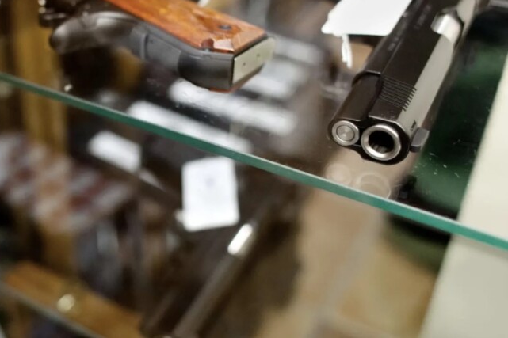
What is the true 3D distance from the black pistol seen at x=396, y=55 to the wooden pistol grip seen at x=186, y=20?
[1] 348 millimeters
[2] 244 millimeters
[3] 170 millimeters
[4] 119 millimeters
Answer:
4
